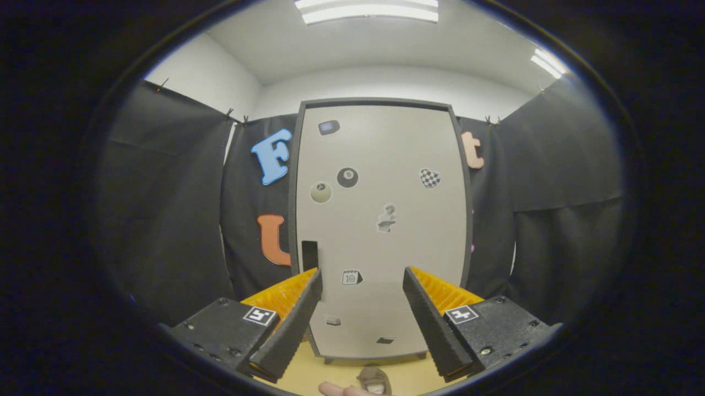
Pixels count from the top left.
Along the viewing direction, how far away is the closed shoe cabinet door at [380, 231]? In centimetres, please. A rough figure will do. Answer in a sentence. Along the camera's viewing axis, the closed shoe cabinet door at [380, 231] is 35 centimetres out.
Distance, the spot at pixel [370, 81] to the closed shoe cabinet door at [380, 231]? In centimetres, please. A rough figure will do. Answer in a sentence. The real-world distance between the spot at pixel [370, 81] and the closed shoe cabinet door at [380, 231] is approximately 182 centimetres.
Tell me if the spot at pixel [442, 253] is nearer to the camera than 52 centimetres. Reply YES or NO. YES.
how far is the spot at pixel [262, 143] from the spot at pixel [392, 113] in real life
In centimetres, please. A rough figure will do. Answer in a sentence. The real-world distance between the spot at pixel [392, 113] and the spot at pixel [262, 143] is approximately 98 centimetres.
I need to know: is the spot at pixel [410, 184] over 60 centimetres from the camera? Reply YES or NO. NO.
the depth at the spot at pixel [370, 81]? In centimetres, please. A rough figure will do. Answer in a sentence. The camera sees the spot at pixel [370, 81] at a depth of 139 centimetres.
Say how far the spot at pixel [392, 128] is from the spot at pixel [253, 174]. In centimetres, please. A rough figure will do. Answer in a sentence. The segment joining the spot at pixel [392, 128] and the spot at pixel [253, 174] has a length of 98 centimetres.
What's nearer the camera in this picture, the spot at pixel [392, 128] or the spot at pixel [253, 174]? Answer in a sentence. Comparing the spot at pixel [392, 128] with the spot at pixel [253, 174], the nearer to the camera is the spot at pixel [392, 128].
